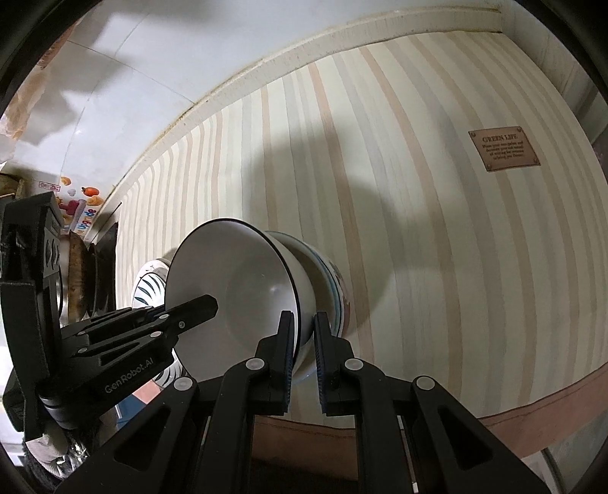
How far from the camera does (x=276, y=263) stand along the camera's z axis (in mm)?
159

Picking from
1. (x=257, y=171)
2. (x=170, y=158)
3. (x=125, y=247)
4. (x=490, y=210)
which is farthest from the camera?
(x=125, y=247)

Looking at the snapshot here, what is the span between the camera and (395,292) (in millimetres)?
189

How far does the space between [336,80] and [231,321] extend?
29.5 cm

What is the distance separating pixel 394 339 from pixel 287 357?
137 millimetres

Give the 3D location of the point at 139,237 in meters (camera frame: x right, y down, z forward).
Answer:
(-0.360, -0.046, 0.426)

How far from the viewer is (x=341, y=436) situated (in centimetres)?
19.2

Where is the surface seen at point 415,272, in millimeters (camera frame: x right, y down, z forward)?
(95, 11, 182)

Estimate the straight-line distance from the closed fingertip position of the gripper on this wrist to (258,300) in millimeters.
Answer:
49

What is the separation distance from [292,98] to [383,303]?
27.5 cm

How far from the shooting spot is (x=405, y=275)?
187mm

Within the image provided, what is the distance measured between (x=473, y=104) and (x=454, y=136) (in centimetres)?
5.7

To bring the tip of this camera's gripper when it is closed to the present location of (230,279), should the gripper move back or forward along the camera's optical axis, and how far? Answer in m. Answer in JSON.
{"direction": "forward", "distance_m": 0.033}

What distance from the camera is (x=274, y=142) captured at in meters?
0.265

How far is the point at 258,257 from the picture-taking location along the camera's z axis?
159 millimetres

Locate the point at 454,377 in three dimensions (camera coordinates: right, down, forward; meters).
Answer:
(0.131, 0.103, 0.154)

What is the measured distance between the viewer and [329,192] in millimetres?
225

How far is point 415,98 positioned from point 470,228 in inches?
5.89

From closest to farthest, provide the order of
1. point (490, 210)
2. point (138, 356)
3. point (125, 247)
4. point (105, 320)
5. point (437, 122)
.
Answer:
point (138, 356), point (105, 320), point (490, 210), point (437, 122), point (125, 247)

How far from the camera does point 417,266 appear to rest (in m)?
0.182

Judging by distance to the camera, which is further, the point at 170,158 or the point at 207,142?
the point at 170,158

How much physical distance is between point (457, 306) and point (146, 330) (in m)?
0.225

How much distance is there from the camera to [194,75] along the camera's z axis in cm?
25.1

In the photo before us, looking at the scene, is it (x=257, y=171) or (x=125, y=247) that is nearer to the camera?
(x=257, y=171)

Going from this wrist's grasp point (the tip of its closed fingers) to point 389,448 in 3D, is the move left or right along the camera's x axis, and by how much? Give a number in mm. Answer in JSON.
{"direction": "right", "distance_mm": 19}

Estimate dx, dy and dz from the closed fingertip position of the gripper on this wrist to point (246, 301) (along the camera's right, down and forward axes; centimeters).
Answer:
(-4.3, -0.6, 3.7)

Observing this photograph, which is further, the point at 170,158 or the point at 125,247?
the point at 125,247
